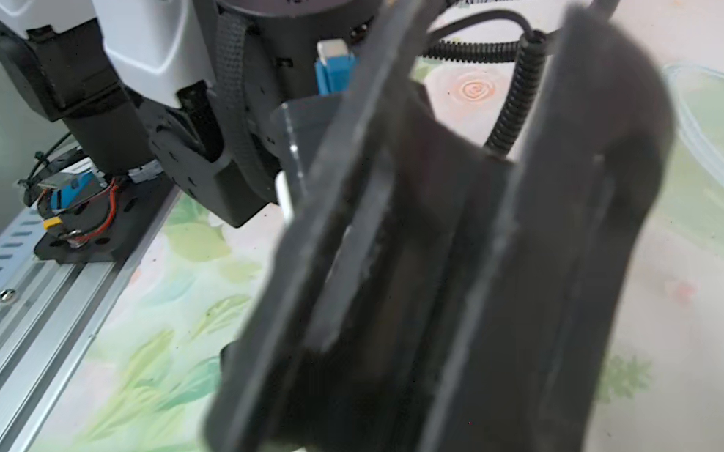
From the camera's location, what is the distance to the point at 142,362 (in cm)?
32.3

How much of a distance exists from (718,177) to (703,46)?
0.600ft

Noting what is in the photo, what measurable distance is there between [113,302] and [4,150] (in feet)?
0.88

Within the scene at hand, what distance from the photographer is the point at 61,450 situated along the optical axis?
0.30m

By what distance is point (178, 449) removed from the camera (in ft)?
0.91

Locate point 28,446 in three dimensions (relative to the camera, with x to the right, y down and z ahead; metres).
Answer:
(-0.170, 0.107, 0.306)

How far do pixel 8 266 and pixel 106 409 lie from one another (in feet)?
0.55

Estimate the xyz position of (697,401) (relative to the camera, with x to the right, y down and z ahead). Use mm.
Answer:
(164, 80, 218)

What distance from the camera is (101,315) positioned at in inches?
14.07

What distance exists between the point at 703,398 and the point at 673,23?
39.5 cm

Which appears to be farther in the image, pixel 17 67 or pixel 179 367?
pixel 17 67

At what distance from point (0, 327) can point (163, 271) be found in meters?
0.10

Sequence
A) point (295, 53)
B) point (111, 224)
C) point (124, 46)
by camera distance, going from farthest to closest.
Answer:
point (111, 224), point (124, 46), point (295, 53)

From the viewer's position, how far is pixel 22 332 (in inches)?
14.33

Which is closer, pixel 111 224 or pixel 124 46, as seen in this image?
pixel 124 46

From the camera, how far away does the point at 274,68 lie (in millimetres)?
180

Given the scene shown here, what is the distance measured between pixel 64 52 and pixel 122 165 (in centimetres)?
9.7

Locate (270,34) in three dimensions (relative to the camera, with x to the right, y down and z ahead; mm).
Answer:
(-29, -60, 171)

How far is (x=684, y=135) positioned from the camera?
34.3 centimetres

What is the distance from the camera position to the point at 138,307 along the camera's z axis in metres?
0.35

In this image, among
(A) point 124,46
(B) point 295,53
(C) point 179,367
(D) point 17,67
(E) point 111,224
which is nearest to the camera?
(B) point 295,53

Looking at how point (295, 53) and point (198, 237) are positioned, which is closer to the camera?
point (295, 53)

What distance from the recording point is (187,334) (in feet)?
1.08
